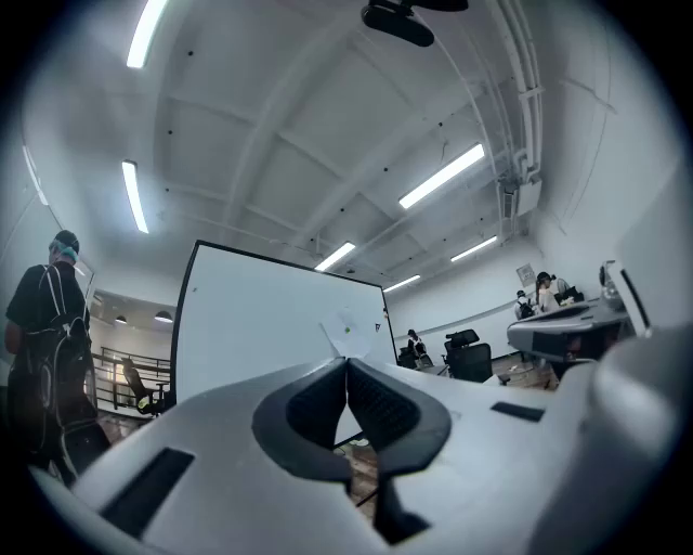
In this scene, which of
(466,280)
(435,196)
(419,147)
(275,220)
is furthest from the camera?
(466,280)

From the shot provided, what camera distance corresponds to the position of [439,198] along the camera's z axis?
2.880m

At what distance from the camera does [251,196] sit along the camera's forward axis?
2.568 meters

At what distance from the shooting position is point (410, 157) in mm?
2246

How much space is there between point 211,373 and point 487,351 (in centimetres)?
257.7

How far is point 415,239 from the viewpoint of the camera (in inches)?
153.09

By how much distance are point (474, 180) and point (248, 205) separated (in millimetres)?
4350

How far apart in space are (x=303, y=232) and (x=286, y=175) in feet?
4.396

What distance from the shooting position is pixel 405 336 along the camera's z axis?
537.6cm

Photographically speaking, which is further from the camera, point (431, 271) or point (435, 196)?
point (431, 271)

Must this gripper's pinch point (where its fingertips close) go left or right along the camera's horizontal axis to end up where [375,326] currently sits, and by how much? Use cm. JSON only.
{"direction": "right", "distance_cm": 18.6}

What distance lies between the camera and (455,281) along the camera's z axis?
465.6 cm

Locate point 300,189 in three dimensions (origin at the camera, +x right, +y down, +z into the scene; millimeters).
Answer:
(-828, -1575, 2641)

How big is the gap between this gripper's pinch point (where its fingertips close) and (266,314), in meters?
0.669

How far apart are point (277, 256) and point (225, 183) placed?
2263 mm

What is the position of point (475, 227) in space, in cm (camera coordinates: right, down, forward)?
(335.7, -131.9, 351.4)

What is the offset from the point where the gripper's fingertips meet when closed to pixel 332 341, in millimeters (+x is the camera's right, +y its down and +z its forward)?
(-82, 286, 713)

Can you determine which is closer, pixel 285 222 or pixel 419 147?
pixel 419 147

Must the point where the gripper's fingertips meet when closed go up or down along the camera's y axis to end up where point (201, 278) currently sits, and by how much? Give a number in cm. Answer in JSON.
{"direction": "up", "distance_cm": 5.2}

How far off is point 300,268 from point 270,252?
360.4 cm

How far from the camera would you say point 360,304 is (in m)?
1.087

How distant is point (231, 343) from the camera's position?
520 millimetres

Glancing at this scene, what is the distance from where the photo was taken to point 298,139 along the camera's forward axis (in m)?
1.868

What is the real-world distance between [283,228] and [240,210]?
3.173ft

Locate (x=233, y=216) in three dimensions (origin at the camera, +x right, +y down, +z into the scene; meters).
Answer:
(-2.295, -1.241, 2.798)

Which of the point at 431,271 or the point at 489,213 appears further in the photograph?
the point at 431,271

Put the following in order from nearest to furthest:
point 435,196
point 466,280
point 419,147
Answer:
point 419,147 < point 435,196 < point 466,280
